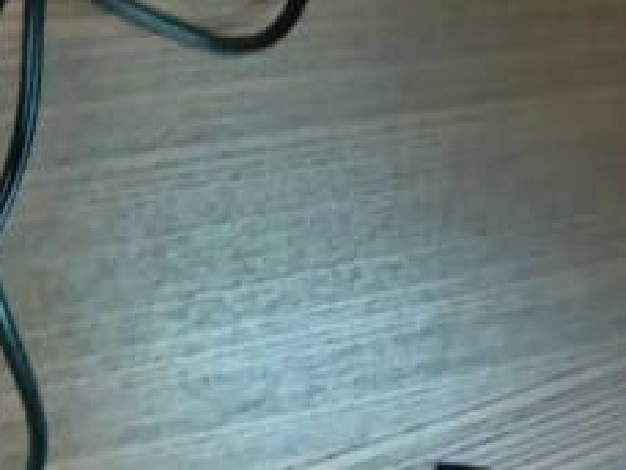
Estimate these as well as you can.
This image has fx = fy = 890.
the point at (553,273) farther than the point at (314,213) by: 5 cm
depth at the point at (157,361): 19 cm
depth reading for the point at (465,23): 21 cm
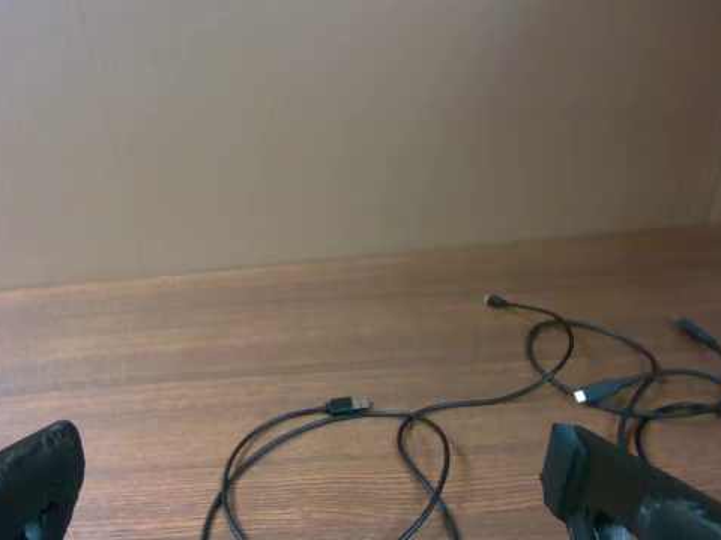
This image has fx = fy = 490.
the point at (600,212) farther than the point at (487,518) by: 36 cm
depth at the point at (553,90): 57 cm
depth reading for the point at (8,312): 54 cm
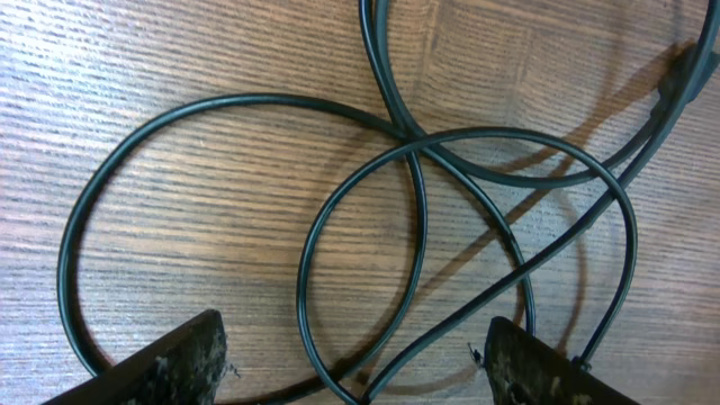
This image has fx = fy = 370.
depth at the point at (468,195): 13 cm
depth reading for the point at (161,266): 12 cm
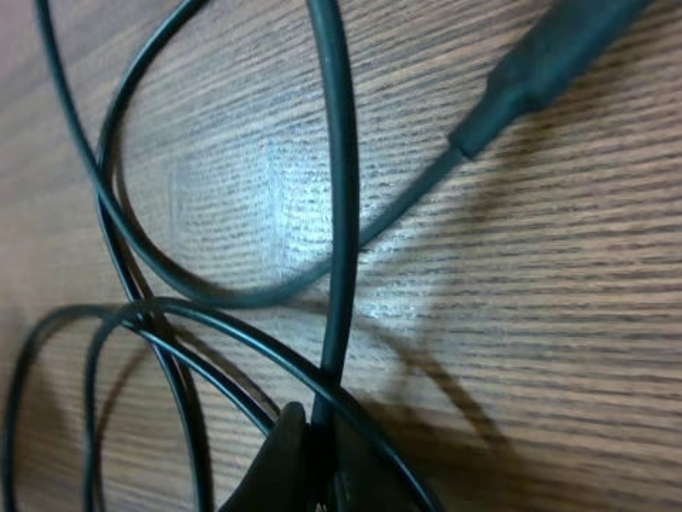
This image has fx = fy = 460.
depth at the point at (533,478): 8 cm
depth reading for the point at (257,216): 11 cm
